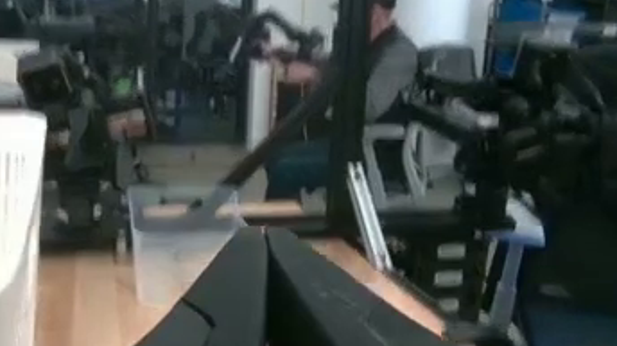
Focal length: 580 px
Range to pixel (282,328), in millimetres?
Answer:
87 mm
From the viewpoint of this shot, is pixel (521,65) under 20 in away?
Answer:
Nope
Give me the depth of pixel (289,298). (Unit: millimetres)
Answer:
82 mm
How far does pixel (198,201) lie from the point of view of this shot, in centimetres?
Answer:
77.9 cm
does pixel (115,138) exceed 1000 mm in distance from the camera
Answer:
Nope
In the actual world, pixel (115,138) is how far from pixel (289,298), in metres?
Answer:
0.561 m
